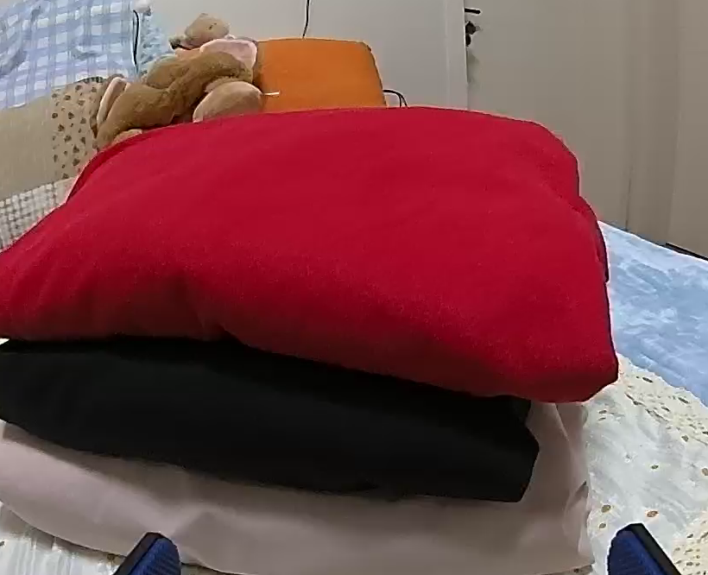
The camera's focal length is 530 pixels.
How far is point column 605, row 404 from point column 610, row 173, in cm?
217.1

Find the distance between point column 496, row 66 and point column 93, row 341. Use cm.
191.3

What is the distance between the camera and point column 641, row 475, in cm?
23.2

